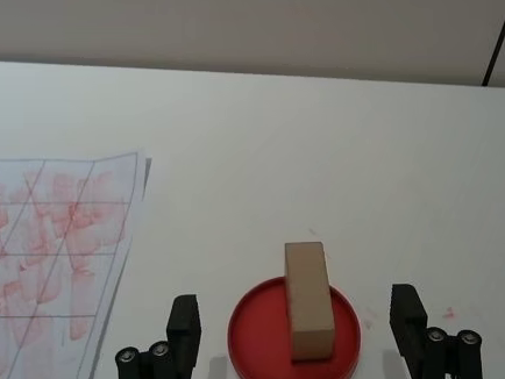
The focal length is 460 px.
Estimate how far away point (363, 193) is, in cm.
30.6
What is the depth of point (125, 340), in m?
0.237
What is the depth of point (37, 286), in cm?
25.7
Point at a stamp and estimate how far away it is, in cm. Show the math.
Location: (308, 304)
Opposite edges: (305, 242), (315, 361)
Size in the image = √((315 - 305)² + (361 - 242)²) = 119 px
Physical size ≈ 5.6 cm
Depth = focal length · physical size / size in the image = 460 · 5.6 / 119 = 21.6 cm
